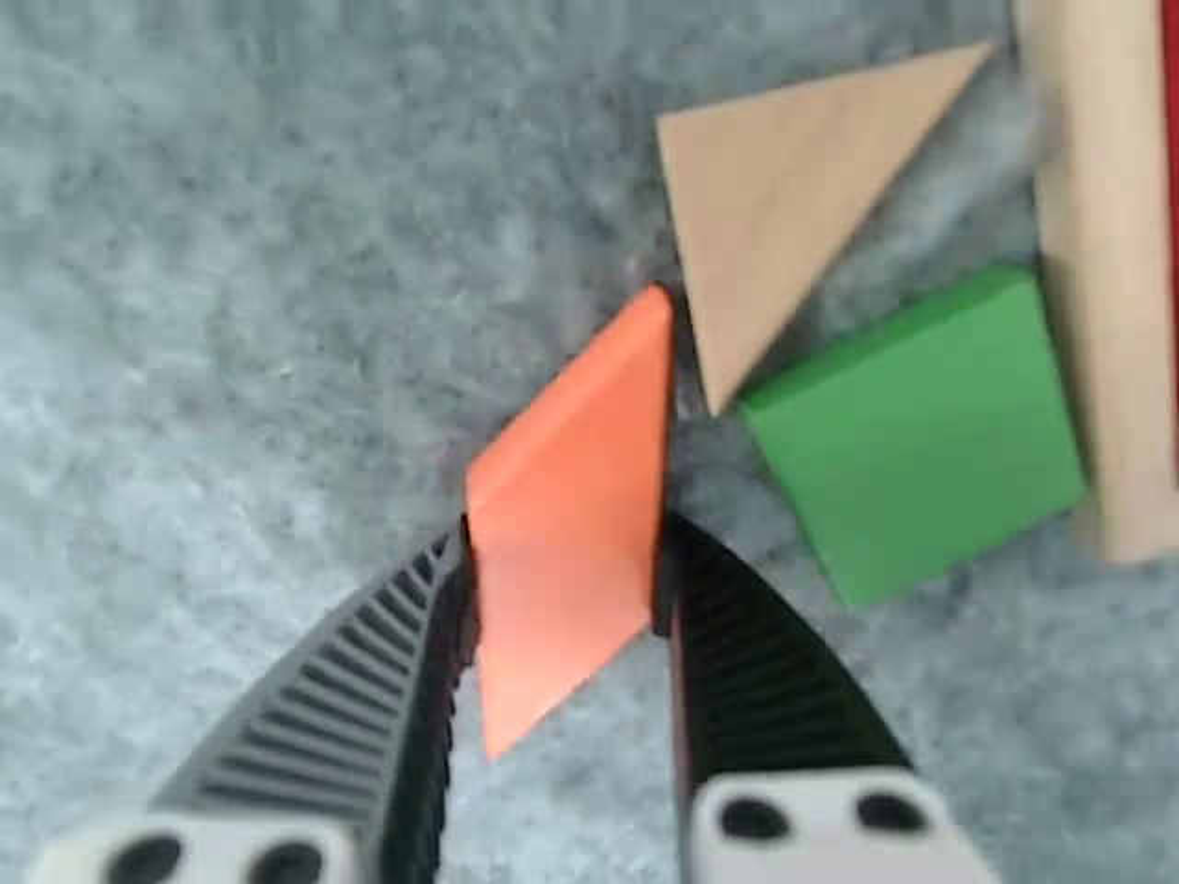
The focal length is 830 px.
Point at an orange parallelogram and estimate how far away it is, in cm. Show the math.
Position in the image: (566, 525)
Edge pixels: (467, 513), (658, 529)
Apparent size = √((658 - 467)² + (529 - 513)²) = 192 px
Physical size ≈ 2.5 cm
Depth = focal length × physical size / apparent size = 830 × 2.5 / 192 = 10.8 cm
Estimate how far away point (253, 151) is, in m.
0.092
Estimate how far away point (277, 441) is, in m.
0.109
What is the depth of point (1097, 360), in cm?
10.1
